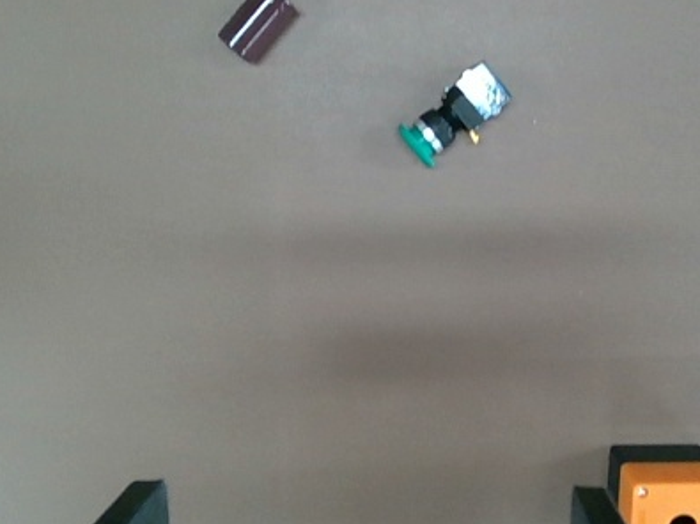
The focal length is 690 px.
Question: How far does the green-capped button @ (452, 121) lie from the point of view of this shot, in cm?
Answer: 48.1 cm or so.

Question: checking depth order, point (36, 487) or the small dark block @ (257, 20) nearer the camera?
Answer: The small dark block @ (257, 20) is nearer.

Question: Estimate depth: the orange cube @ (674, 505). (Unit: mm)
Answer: 485 mm from the camera.

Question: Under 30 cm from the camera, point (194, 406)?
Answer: no

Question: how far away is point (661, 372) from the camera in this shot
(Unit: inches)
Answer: That's 20.7 in.

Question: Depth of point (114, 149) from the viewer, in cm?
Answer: 52.7 cm, roughly.

